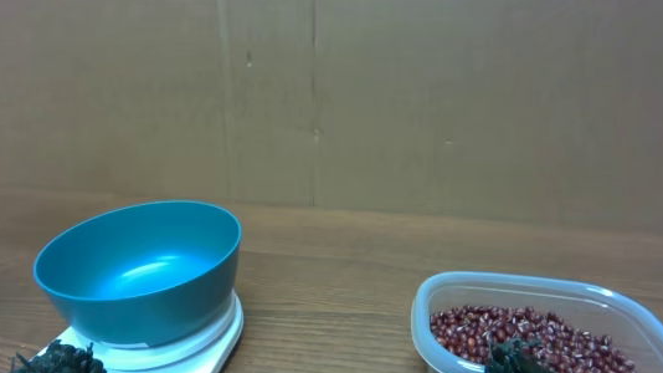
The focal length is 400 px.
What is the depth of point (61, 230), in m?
0.615
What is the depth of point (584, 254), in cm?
48.6
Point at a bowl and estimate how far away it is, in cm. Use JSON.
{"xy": [135, 271], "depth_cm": 40.7}
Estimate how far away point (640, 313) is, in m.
0.278
